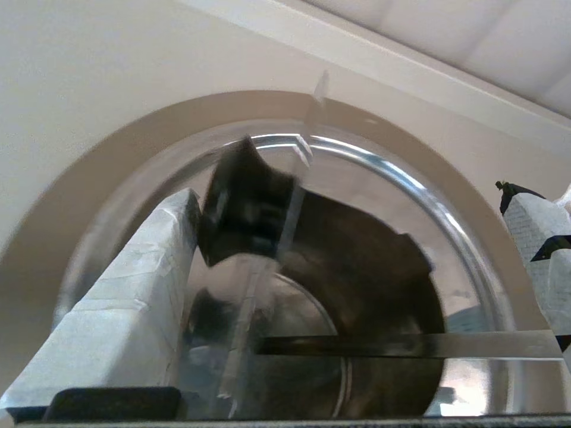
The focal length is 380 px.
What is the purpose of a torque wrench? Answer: A torque wrench is used to tighten a fastener to a specified torque.
how far between the point at x=283, y=153 and the spot at x=359, y=178
Use cm. Answer: Estimated: 5.2 cm.
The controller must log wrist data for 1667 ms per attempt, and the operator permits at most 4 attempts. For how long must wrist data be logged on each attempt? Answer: 1667 ms
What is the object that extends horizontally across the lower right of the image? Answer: It is a flat, narrow strip that appears to be metal.
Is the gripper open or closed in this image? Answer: The gripper is open.
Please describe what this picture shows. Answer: The picture shows a view from above of a round, shiny metal vessel or basin with dark curved shapes inside it, set against a pale surface, with pale-wrapped gripper fingers at the left and right edges.
